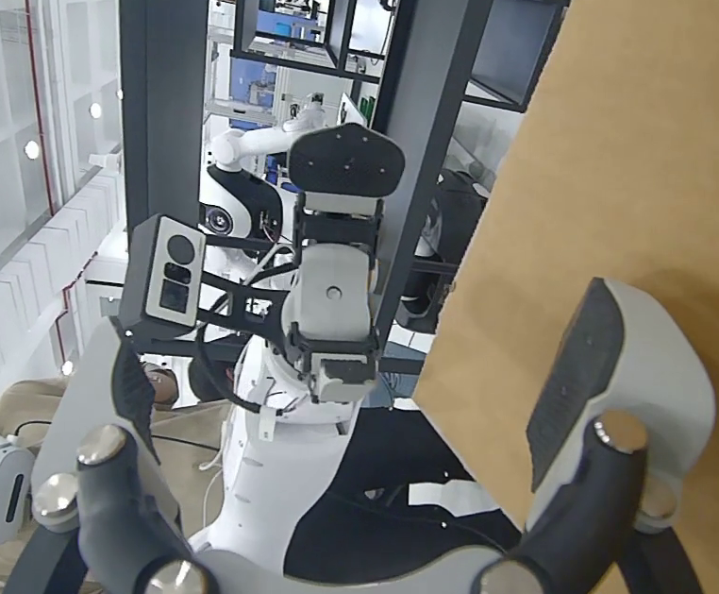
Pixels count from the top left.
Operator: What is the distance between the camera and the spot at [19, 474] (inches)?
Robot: 30.3
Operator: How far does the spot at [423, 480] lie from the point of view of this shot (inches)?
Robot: 35.6
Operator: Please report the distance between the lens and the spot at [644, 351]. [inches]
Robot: 3.0
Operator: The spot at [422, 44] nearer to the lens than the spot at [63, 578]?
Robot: no
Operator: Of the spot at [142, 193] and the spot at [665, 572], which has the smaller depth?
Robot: spot at [665, 572]
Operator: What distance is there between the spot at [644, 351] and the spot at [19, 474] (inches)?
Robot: 38.3
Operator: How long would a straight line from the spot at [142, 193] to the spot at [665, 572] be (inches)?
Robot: 22.0
